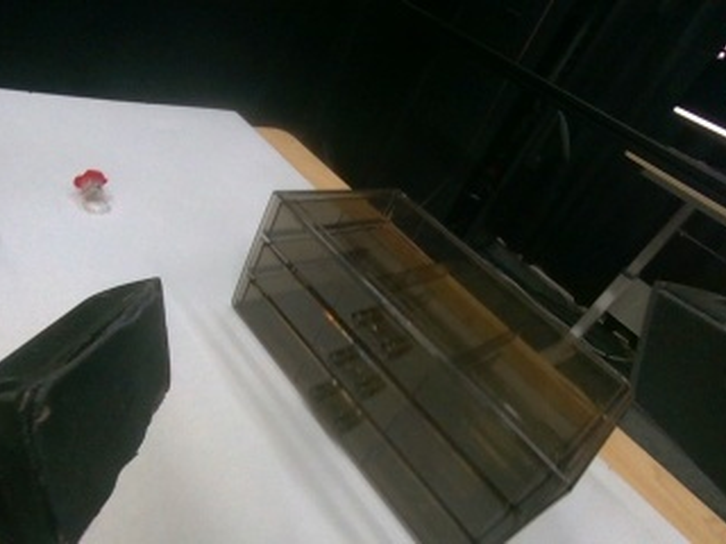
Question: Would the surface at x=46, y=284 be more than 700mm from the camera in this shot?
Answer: No.

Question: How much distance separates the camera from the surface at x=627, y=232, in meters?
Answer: 1.902

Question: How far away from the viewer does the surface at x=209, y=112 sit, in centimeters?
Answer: 63.0

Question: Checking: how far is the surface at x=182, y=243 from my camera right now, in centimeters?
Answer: 40.3

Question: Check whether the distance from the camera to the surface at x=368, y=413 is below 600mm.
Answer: Yes.

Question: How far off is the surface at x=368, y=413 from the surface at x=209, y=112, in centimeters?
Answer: 48.9

